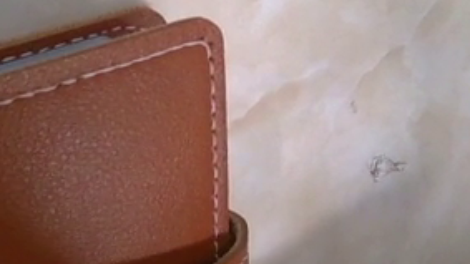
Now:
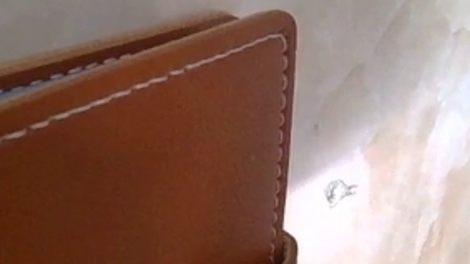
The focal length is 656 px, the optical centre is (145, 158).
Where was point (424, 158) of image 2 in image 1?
out of view
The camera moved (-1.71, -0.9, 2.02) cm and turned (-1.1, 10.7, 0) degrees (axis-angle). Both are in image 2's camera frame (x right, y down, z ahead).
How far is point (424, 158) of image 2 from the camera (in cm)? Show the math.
Match in image 1: out of view, so can't triangulate
Estimated depth: about 19.2 cm
